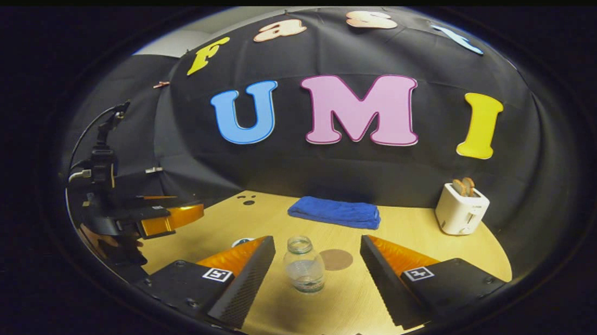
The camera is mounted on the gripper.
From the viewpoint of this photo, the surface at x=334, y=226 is 59.2 cm away.
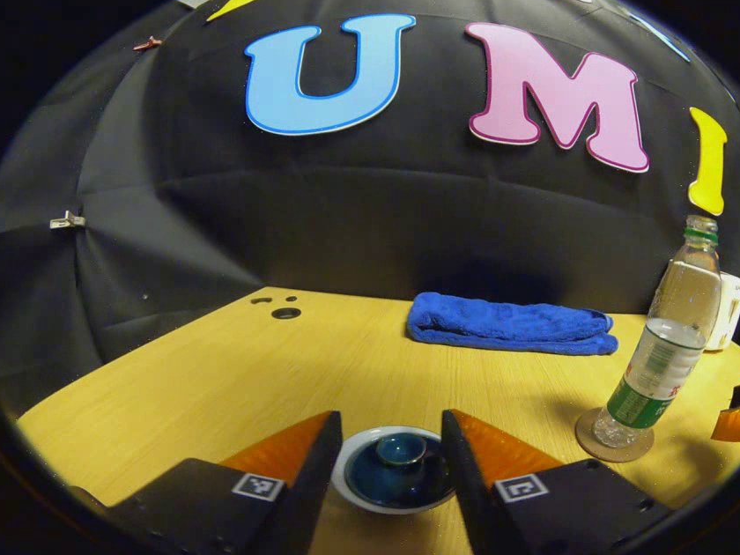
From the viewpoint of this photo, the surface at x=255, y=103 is 39.5 cm away.
